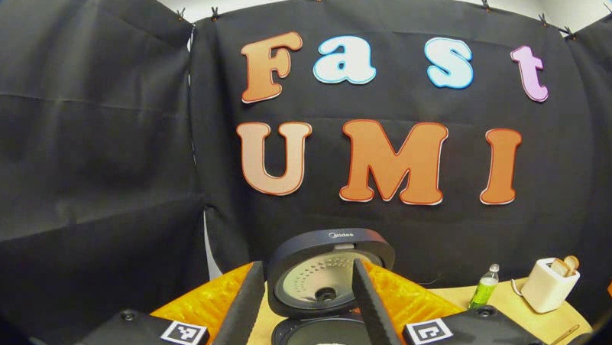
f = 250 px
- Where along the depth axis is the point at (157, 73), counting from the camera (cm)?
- About 81.1 cm
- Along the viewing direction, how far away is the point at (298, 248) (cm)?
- About 35.1 cm
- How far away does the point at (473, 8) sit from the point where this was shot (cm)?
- About 64.4 cm
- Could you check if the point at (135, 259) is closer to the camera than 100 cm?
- Yes
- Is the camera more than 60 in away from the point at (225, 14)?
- No
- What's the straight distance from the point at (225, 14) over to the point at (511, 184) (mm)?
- About 1602 mm
